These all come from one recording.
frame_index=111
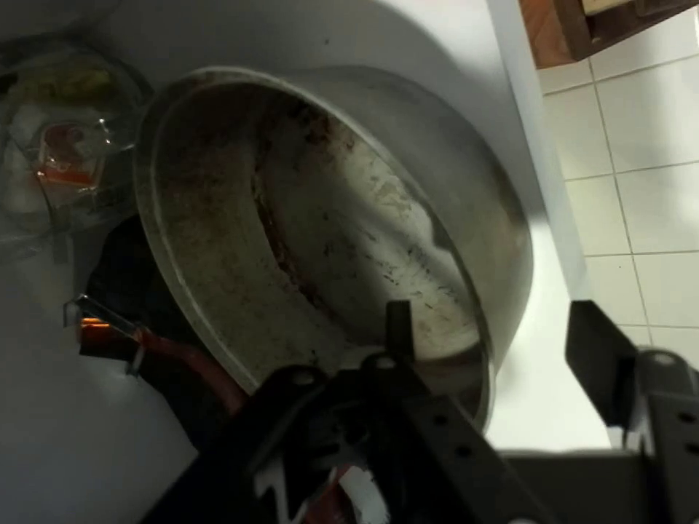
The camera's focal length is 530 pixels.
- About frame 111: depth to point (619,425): 12.8 cm
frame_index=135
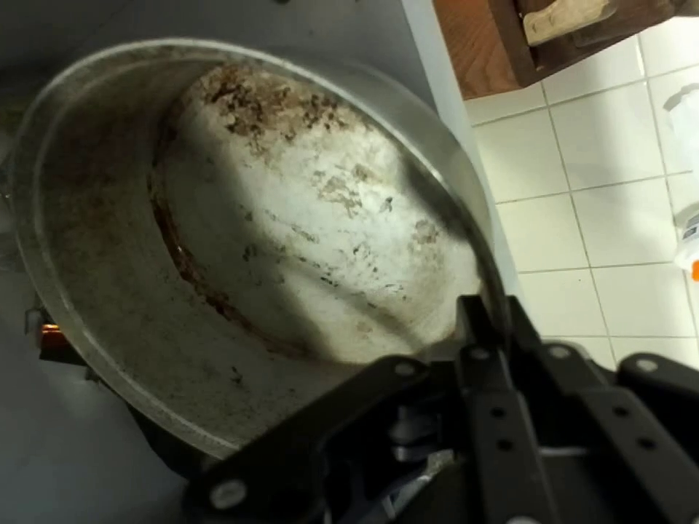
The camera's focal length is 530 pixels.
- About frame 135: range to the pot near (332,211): 19.6 cm
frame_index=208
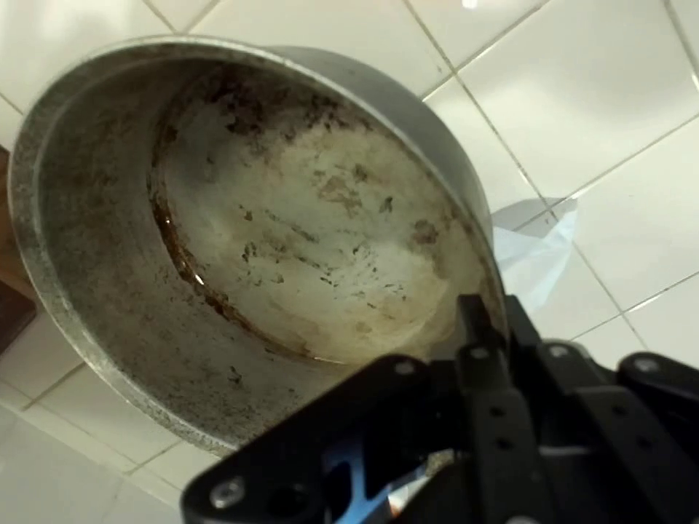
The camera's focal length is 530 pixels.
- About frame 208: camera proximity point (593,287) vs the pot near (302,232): the pot near (302,232)
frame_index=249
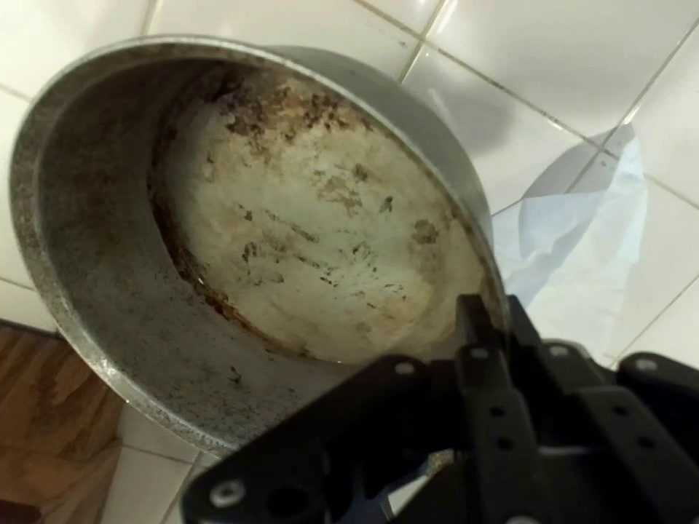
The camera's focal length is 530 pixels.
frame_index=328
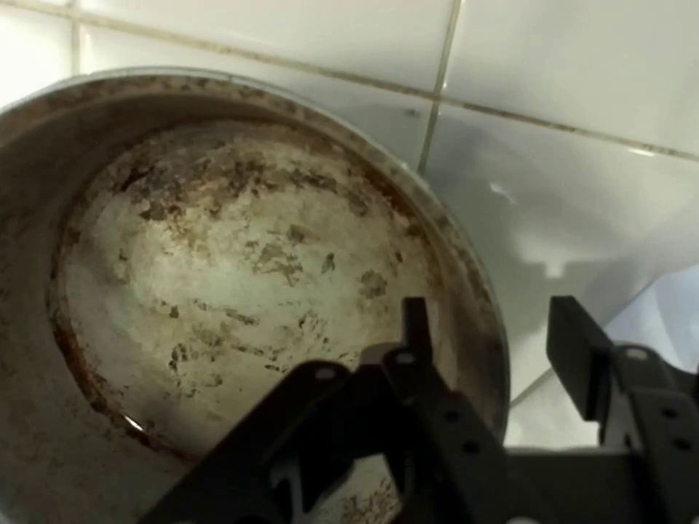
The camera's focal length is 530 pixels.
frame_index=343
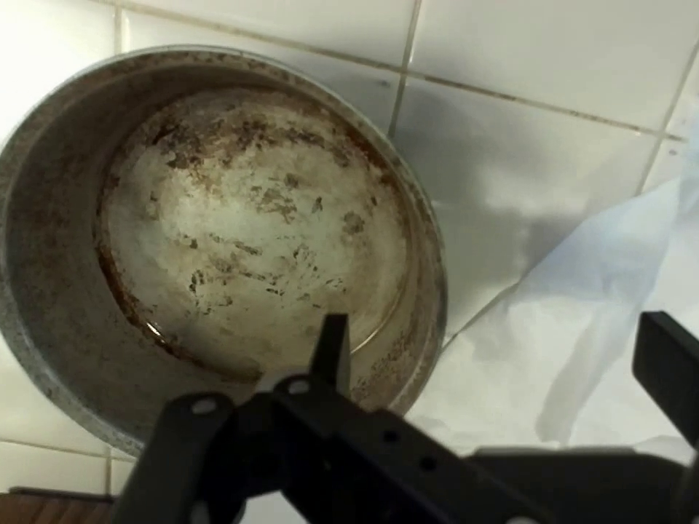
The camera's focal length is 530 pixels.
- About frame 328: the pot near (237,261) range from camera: 18.9 cm
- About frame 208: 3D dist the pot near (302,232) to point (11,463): 40.8 cm
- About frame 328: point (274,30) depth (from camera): 16.9 cm
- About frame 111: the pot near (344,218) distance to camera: 23.6 cm
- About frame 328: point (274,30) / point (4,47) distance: 8.5 cm
